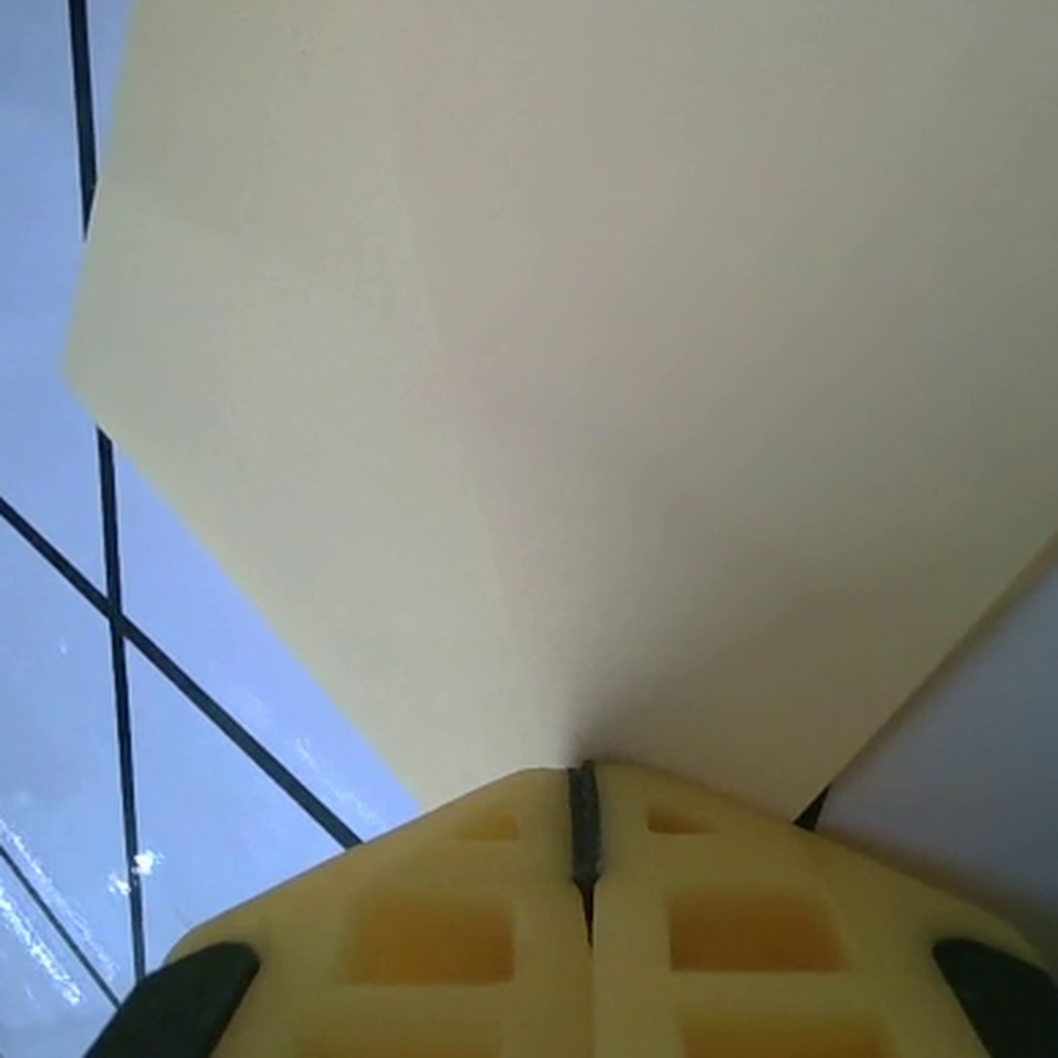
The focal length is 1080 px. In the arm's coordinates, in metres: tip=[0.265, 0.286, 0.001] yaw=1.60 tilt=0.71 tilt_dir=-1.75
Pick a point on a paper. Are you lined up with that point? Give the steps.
Paper: pixel (712, 255)
Spot straight below the gripper: (599, 824)
Offset right in the picture ≈ 0.011 m
Offset up in the picture ≈ 0.051 m
Picture right, in the arm's axes = (cos(yaw), sin(yaw)) = (cos(1.60), sin(1.60)) = (-0.029, 1.000)
Picture up, in the arm's axes = (-sin(yaw), cos(yaw)) = (-1.000, -0.029)
Move = offset right × picture right + offset up × picture up = 0.011 × (-0.029, 1.000) + 0.051 × (-1.000, -0.029) = (-0.051, 0.010) m
Goal = tip + move = (0.265, 0.286) + (-0.051, 0.010) = (0.214, 0.296) m
Length of the move = √((-0.051)² + 0.010²) = 0.052 m
Lined up (within 0.02 m)? 0.052 ≥ 0.02, so no
